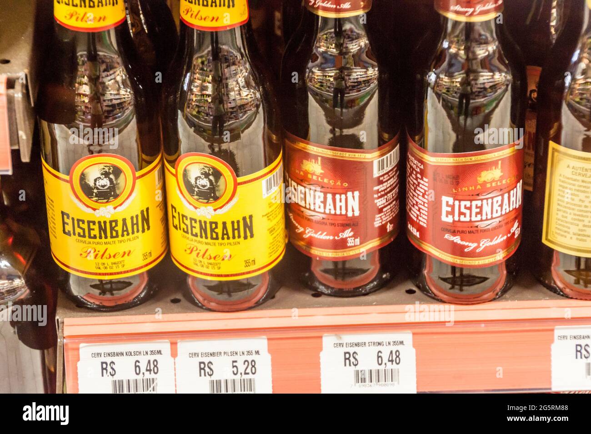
I'd like to know the distance between the red beer label @ 341,198 and the white price tag @ 126,367. (in cm)
=> 15.0 cm
What's the depth of the red beer label @ 341,198 in this frame? (in cm)
=> 63.1 cm
How far is the bottle neck @ 470,32 from me, looking through this camera? (in cm)
=> 60.5 cm
Estimate the distance that separates point 358,208 and point 538,2. (in cm)
=> 17.5 cm
dist the yellow beer label @ 224,218 to the bottle neck @ 470,32? (in cm)
=> 16.1 cm
From where this photo was taken, how far away is the yellow beer label @ 224,218? (in cm)
=> 61.6 cm
